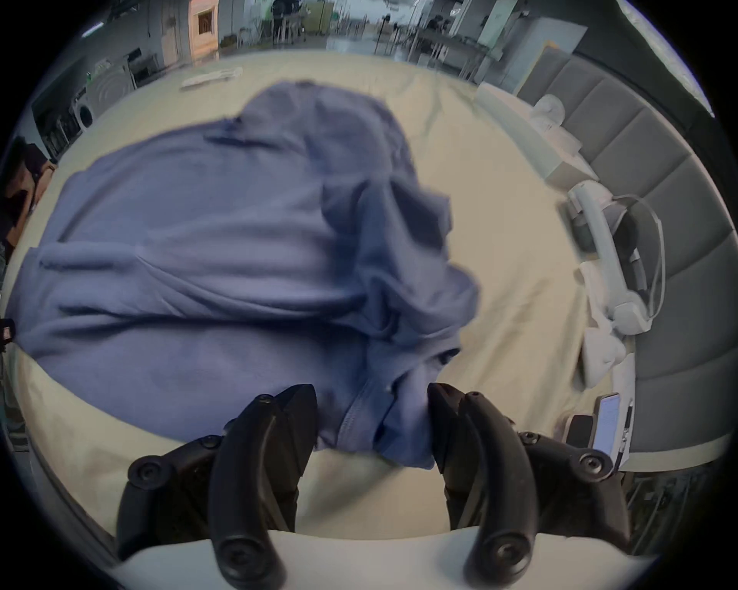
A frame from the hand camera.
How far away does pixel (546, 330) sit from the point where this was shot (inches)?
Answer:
6.0 in
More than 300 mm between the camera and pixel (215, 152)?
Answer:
nope
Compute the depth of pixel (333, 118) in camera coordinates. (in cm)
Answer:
15.5 cm
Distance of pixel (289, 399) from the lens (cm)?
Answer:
8.7 cm
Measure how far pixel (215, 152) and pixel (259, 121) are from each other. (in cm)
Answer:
5.3 cm
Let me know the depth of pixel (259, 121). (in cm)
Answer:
15.5 cm
